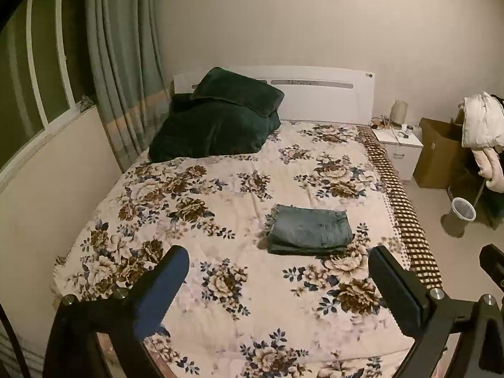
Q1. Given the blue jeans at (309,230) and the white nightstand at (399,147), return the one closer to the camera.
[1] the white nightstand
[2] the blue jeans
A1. [2] the blue jeans

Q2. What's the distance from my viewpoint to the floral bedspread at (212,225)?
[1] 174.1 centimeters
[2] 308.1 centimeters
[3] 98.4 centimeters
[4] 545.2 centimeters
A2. [3] 98.4 centimeters

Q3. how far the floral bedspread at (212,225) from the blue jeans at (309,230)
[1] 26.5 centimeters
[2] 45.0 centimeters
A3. [2] 45.0 centimeters

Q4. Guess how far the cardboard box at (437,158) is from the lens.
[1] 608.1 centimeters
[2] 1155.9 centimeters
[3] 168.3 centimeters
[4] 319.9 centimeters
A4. [3] 168.3 centimeters

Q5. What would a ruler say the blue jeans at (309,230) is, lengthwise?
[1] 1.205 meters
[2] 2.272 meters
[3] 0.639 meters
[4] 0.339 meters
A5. [4] 0.339 meters

